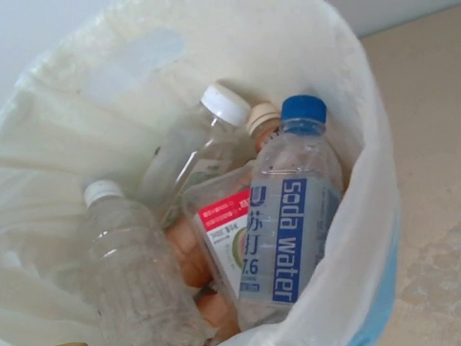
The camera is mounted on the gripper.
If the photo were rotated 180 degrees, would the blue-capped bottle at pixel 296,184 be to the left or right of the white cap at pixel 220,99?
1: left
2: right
1
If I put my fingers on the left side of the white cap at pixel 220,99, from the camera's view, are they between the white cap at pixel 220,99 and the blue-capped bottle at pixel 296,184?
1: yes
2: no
2
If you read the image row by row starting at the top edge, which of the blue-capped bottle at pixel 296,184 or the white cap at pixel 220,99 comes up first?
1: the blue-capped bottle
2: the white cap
2
